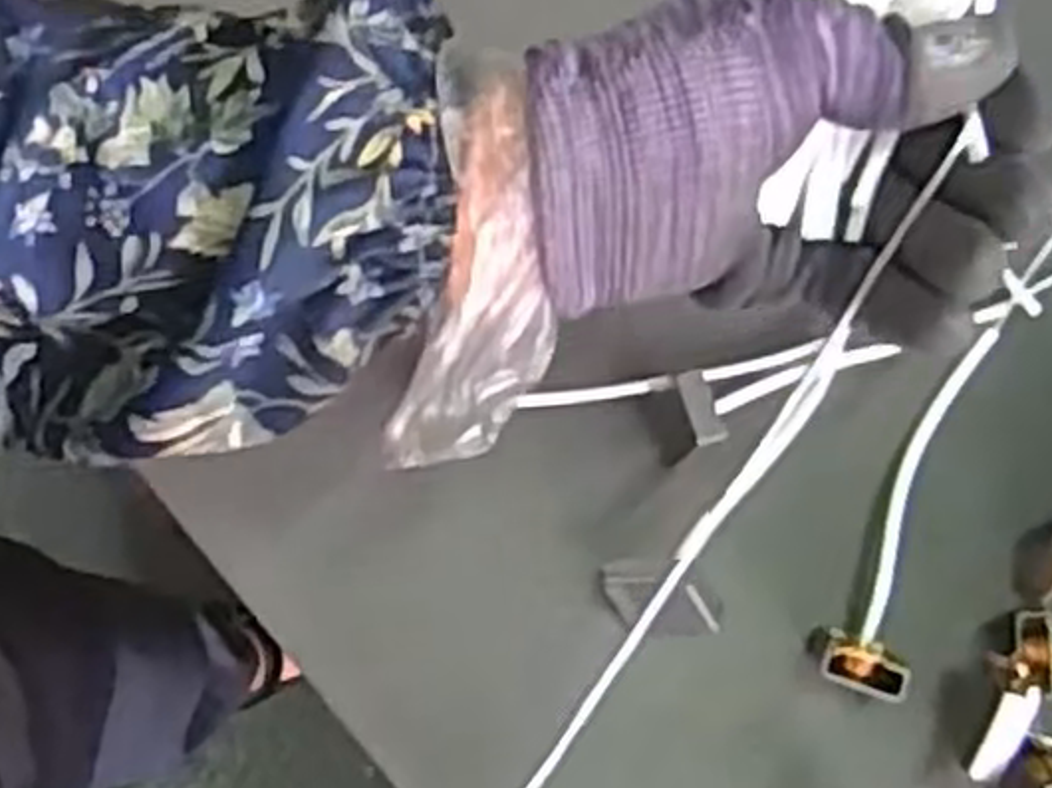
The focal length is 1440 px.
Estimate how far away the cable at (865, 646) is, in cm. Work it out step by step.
Opposite edges: (990, 324), (888, 704)
Physical size ≈ 13.8 cm
Apparent size = √((990 − 888)² + (704 − 324)²) = 393 px
Depth = focal length × physical size / apparent size = 1440 × 13.8 / 393 = 50.6 cm
